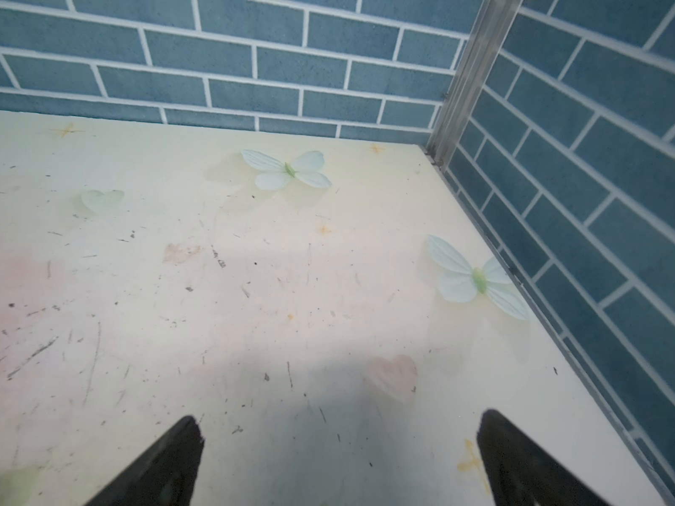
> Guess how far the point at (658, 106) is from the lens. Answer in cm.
Estimated at 26 centimetres.
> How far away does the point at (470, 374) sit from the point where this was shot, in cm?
About 22 centimetres.
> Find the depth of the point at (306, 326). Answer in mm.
Looks like 217 millimetres.
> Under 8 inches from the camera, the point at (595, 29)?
No.
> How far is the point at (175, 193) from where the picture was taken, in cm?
It's about 29 centimetres away.
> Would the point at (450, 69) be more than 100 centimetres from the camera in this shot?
No.
